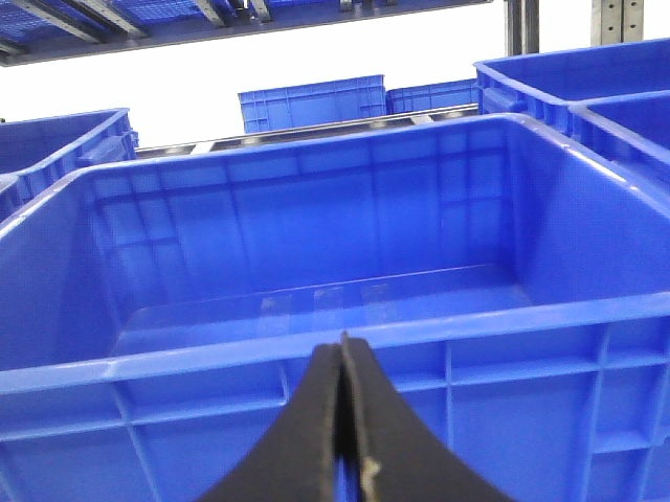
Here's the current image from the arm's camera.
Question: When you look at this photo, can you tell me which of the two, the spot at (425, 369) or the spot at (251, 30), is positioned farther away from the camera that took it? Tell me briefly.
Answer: The spot at (251, 30) is deeper.

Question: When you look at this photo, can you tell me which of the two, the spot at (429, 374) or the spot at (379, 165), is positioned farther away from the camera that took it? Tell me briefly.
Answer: The spot at (379, 165) is deeper.

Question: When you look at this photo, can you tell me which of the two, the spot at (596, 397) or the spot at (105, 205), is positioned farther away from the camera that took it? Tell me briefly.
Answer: The spot at (105, 205) is deeper.

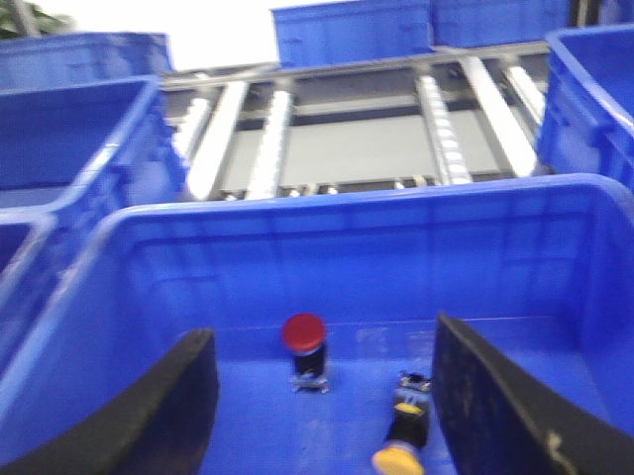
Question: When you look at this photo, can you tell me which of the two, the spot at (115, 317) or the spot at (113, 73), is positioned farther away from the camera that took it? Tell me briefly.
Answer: The spot at (113, 73) is deeper.

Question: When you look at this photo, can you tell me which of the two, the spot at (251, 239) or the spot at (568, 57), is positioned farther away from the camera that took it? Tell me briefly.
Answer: The spot at (568, 57) is deeper.

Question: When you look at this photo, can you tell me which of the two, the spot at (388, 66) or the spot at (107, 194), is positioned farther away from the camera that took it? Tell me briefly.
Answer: The spot at (388, 66) is deeper.

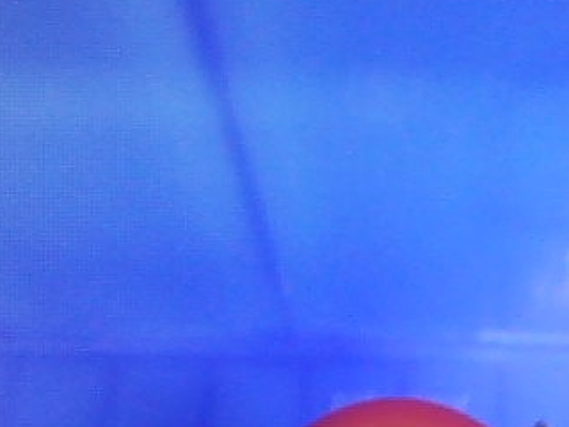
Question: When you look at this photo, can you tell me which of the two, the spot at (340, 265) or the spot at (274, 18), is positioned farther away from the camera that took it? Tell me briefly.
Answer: The spot at (340, 265) is deeper.

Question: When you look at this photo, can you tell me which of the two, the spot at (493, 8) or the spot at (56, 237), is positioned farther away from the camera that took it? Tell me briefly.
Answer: The spot at (56, 237) is deeper.

